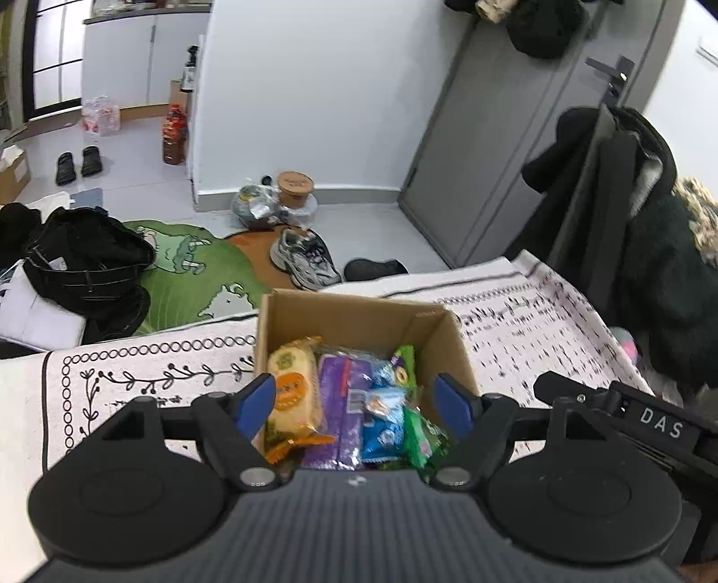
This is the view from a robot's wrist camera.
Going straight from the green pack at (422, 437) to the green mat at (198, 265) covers 929 mm.
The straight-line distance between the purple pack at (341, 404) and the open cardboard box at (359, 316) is 72 mm.
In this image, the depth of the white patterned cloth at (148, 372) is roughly 255 mm.
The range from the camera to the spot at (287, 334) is 275 mm.
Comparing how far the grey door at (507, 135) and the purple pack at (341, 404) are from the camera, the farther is the grey door.
